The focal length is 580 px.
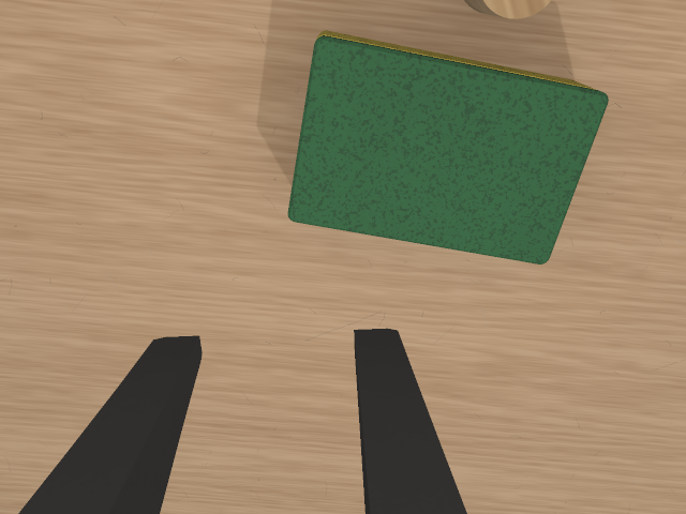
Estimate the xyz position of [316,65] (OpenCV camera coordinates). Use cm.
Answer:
(-0.8, -5.9, 17.9)

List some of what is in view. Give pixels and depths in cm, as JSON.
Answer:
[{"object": "sponge", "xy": [440, 148], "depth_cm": 19.0}]

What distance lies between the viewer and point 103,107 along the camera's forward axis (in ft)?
0.699

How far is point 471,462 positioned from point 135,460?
0.256 m

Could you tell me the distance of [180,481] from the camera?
0.293 meters

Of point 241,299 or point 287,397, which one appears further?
point 287,397

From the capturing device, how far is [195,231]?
0.234 meters

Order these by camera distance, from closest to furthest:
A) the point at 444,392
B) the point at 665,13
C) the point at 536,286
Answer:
the point at 665,13
the point at 536,286
the point at 444,392

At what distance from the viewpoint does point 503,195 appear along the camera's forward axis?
19.7 centimetres

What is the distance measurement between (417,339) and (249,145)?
11.2 centimetres

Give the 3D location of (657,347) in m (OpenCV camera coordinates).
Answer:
(0.141, 0.041, 0.258)

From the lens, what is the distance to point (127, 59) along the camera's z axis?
0.675 feet

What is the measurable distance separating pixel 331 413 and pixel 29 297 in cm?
14.4

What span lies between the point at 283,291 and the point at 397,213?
0.232 feet

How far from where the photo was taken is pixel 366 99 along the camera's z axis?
0.183 metres

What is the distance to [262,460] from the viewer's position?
0.941 feet

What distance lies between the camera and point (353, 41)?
180 millimetres

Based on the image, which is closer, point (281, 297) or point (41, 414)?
point (281, 297)
